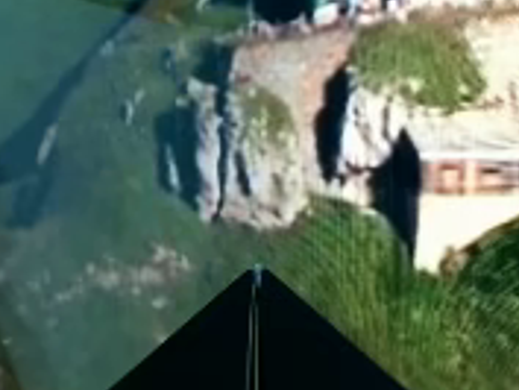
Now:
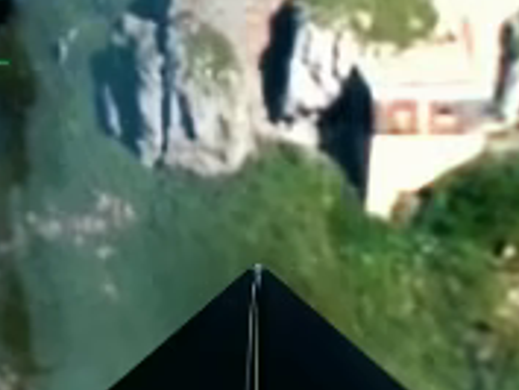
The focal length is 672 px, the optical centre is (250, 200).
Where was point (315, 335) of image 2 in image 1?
on the gripper
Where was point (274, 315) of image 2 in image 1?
on the gripper
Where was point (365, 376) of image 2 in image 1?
on the gripper
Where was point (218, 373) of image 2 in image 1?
on the gripper
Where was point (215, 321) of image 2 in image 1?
on the gripper
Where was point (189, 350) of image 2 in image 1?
on the gripper
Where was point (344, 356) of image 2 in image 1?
on the gripper
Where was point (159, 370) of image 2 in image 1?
on the gripper
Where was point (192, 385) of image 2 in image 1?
on the gripper
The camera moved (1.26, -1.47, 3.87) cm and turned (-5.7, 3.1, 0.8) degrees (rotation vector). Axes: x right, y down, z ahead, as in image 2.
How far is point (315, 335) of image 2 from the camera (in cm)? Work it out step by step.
In image 1: it moves with the camera, so can't triangulate
Estimated depth ≈ 12.7 cm
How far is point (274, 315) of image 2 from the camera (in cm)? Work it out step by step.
In image 1: it moves with the camera, so can't triangulate
Estimated depth ≈ 13.9 cm
